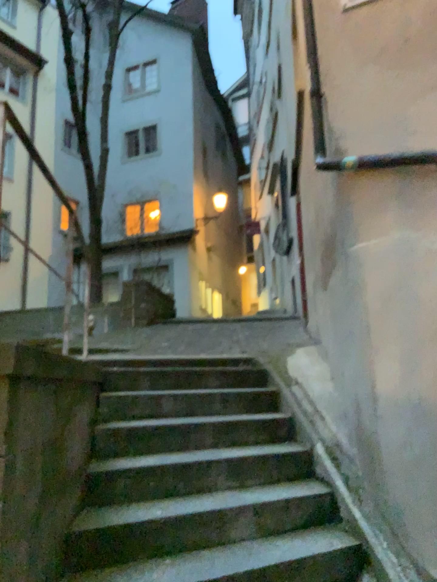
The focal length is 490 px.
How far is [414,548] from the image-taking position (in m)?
2.26

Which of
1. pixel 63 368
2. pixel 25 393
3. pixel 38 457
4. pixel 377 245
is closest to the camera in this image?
pixel 25 393

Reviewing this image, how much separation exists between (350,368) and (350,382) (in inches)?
3.2

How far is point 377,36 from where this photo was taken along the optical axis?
2852 mm

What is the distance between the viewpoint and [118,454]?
275 centimetres

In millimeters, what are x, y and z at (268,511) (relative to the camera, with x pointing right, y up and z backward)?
(272, -1213, -2598)

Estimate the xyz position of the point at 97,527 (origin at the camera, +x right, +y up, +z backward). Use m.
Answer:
(-0.53, -1.08, -2.16)

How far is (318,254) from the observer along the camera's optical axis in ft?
13.1

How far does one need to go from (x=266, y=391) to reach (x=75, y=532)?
197cm

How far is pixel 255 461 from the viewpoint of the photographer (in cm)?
295

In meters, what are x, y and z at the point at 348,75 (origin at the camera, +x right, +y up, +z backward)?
(0.79, 1.26, -2.93)

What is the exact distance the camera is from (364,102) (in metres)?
2.84

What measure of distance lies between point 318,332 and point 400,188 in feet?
6.56

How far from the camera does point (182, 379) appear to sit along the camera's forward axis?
3865 millimetres

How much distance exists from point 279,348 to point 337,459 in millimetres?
1615

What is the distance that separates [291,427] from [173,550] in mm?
1369

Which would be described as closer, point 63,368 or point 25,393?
point 25,393

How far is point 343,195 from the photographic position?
9.78 feet

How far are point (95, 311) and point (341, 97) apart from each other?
7.95ft

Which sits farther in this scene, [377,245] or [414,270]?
[377,245]

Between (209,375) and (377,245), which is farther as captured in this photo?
(209,375)

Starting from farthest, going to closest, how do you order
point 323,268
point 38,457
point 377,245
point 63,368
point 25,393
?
1. point 323,268
2. point 377,245
3. point 63,368
4. point 38,457
5. point 25,393

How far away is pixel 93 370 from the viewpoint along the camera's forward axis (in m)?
2.71
